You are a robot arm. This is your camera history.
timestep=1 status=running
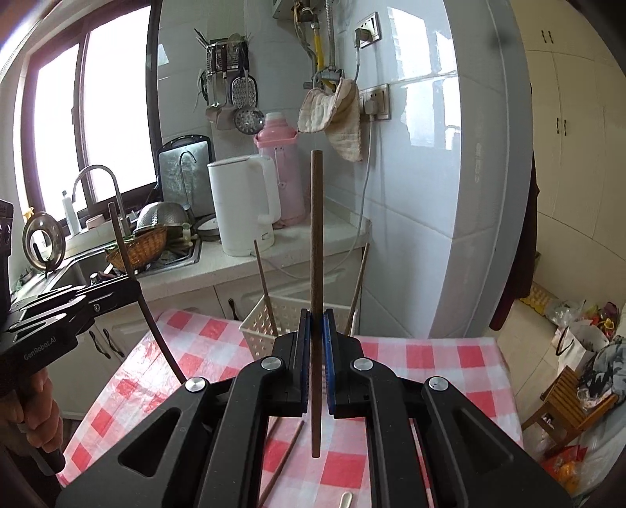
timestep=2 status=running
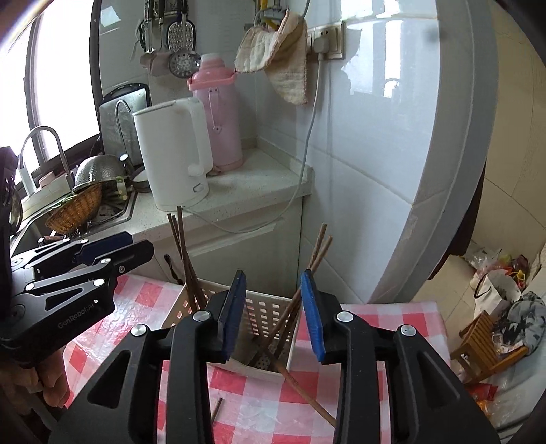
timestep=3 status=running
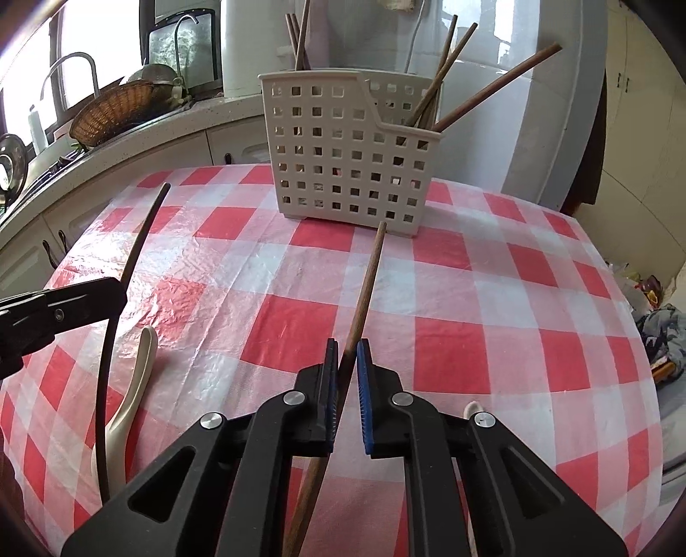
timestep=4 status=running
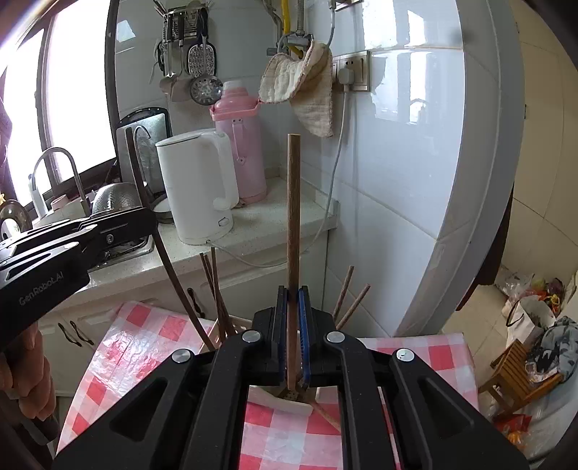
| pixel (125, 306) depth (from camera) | 17.3 inches |
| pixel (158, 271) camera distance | 17.3 inches |
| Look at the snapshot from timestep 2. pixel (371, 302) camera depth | 18.5 inches |
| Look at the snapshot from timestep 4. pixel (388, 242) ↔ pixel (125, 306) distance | 25.4 inches |
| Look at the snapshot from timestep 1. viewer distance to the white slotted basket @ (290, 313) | 14.7 inches |
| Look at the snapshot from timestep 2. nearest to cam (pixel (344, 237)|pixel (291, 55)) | pixel (291, 55) |
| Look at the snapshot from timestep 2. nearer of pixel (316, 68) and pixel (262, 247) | pixel (316, 68) |
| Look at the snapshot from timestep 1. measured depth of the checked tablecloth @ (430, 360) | 15.4 inches |
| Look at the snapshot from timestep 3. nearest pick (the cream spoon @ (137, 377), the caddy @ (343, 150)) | the cream spoon |
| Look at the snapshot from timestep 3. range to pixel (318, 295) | 7.8 inches |
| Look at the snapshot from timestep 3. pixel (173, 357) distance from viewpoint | 6.1 inches |
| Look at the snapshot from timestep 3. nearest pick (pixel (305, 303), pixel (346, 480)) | pixel (346, 480) |
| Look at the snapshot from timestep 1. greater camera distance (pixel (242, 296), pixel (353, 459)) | pixel (242, 296) |
